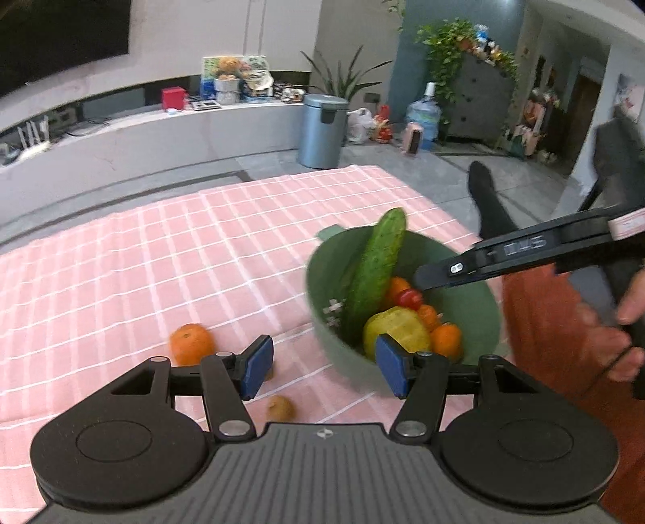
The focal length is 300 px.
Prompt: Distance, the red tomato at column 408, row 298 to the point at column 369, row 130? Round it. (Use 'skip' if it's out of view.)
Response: approx 204 centimetres

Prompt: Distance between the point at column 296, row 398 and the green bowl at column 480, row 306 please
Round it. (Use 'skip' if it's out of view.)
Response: About 21 centimetres.

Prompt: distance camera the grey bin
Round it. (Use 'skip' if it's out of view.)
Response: The grey bin sits about 146 centimetres away.

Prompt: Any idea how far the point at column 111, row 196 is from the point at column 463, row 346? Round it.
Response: 159 centimetres or so.

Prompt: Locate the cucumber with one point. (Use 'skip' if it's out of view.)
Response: column 377, row 273

